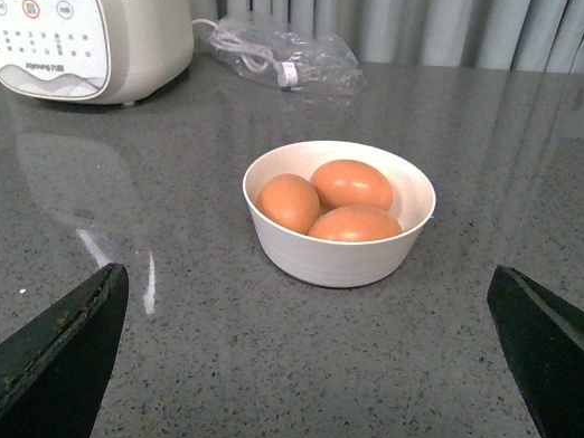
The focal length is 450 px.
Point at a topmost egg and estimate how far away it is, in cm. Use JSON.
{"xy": [345, 181], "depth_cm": 29.3}
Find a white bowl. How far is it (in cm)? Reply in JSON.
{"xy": [327, 263], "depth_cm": 24.0}
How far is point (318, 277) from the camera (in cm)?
25.2
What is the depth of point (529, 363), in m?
0.09
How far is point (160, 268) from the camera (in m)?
0.28
